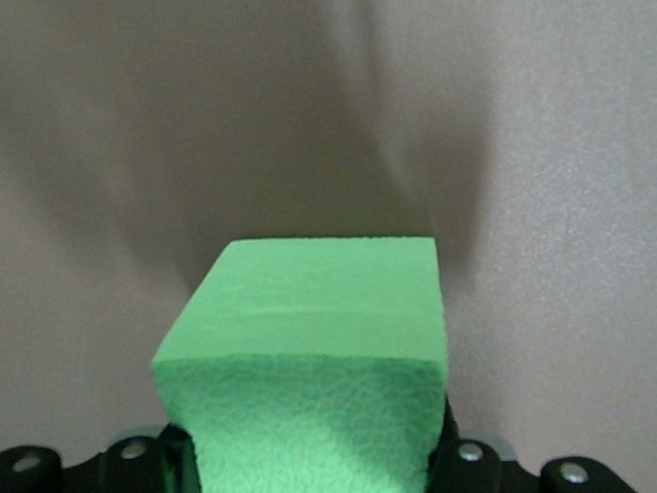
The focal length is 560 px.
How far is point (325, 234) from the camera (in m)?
0.17
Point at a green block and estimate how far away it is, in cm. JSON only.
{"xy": [299, 367], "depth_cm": 10.8}
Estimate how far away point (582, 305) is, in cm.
16.5
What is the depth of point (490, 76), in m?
0.14
